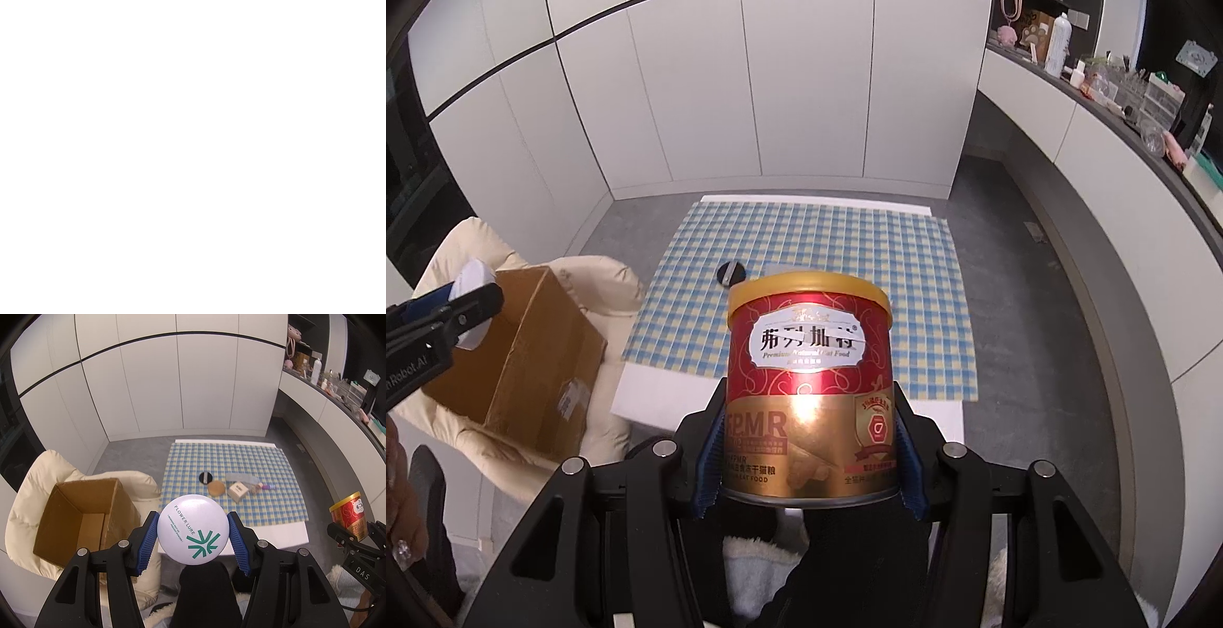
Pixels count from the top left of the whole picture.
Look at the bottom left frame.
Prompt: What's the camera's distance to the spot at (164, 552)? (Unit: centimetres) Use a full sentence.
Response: Seen from the camera, the spot at (164, 552) lies at a depth of 40.9 cm.

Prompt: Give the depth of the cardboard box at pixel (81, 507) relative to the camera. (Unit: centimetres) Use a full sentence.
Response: The camera sees the cardboard box at pixel (81, 507) at a depth of 47.6 cm.

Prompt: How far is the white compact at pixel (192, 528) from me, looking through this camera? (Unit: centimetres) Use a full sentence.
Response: Measured from the camera, the white compact at pixel (192, 528) is 10.3 cm away.

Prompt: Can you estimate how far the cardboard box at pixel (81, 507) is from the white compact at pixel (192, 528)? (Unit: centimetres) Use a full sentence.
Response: The real-world distance between the white compact at pixel (192, 528) and the cardboard box at pixel (81, 507) is approximately 59.2 cm.

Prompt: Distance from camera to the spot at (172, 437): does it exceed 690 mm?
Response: yes

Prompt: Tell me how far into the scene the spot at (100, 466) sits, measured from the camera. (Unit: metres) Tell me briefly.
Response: The spot at (100, 466) is at a depth of 1.279 m.

